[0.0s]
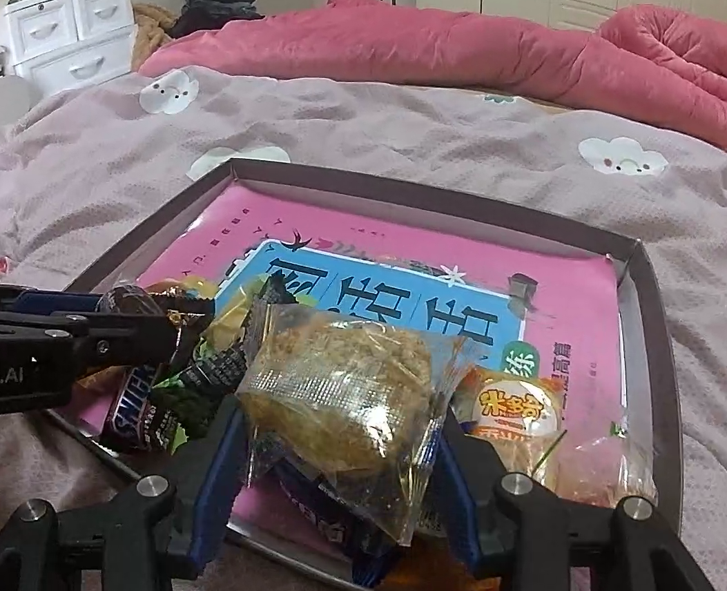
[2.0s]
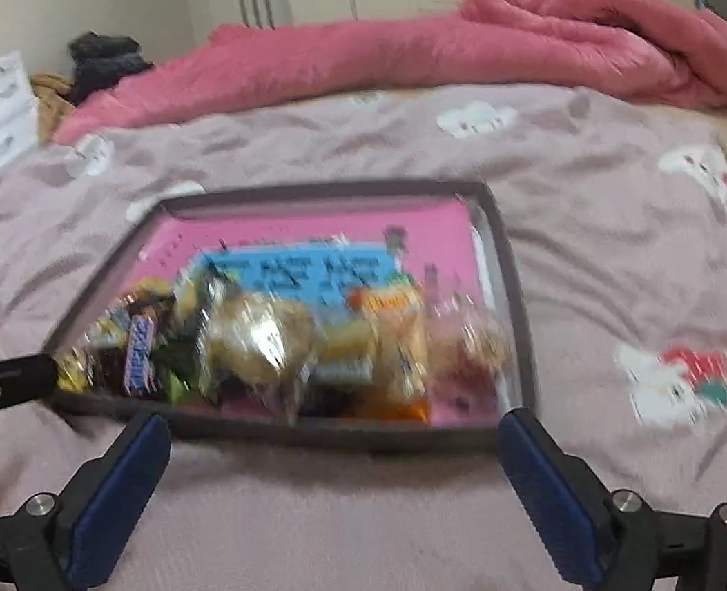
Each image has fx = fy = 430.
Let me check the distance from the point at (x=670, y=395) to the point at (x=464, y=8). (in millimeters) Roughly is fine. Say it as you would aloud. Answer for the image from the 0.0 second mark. Two thousand five hundred eighty-six millimetres.
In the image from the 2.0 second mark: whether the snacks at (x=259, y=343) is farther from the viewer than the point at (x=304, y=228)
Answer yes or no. No.
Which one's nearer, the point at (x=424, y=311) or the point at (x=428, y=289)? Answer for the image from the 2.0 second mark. The point at (x=424, y=311).
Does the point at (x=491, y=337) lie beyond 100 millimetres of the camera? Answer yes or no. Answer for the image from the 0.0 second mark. Yes.
